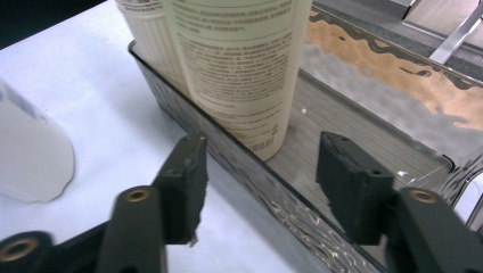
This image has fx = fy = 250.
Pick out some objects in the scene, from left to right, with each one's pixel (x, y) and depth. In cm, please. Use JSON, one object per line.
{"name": "white plastic container", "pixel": [37, 158], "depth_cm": 18.9}
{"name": "white plastic container", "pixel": [146, 19], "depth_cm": 15.7}
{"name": "white plastic container", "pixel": [240, 60], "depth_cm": 11.9}
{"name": "metal tray", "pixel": [285, 184], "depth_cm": 13.6}

